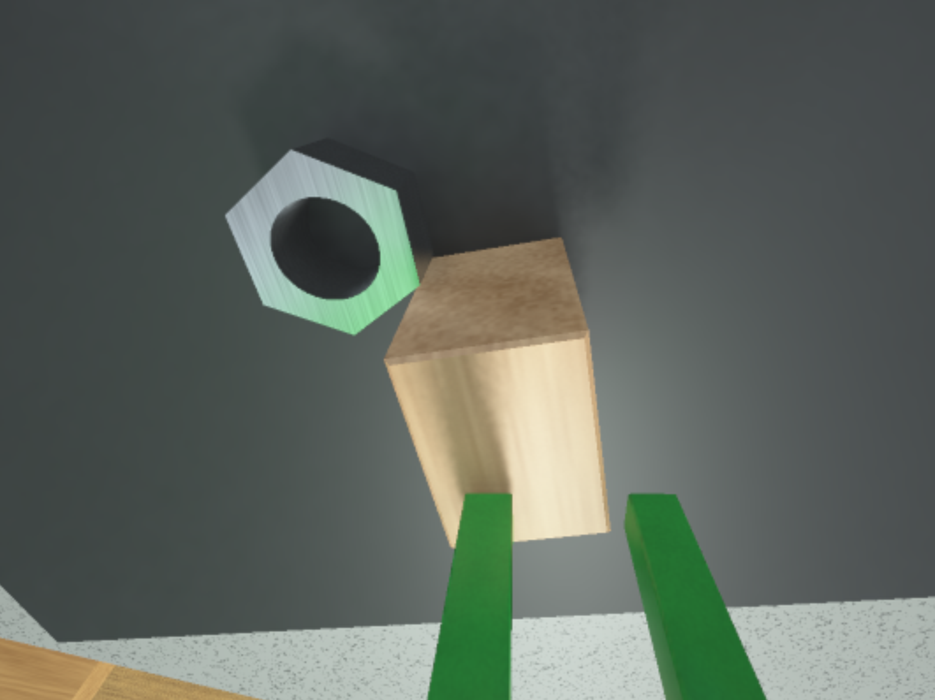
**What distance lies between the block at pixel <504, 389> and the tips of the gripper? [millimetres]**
33 millimetres.

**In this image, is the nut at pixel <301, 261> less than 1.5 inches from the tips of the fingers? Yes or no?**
No.

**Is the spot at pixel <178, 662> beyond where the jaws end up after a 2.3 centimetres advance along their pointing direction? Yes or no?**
Yes.

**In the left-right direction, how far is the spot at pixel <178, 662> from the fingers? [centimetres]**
17.8 centimetres left.

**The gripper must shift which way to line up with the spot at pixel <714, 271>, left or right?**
Right.

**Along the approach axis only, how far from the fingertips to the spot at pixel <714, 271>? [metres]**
0.051 metres.

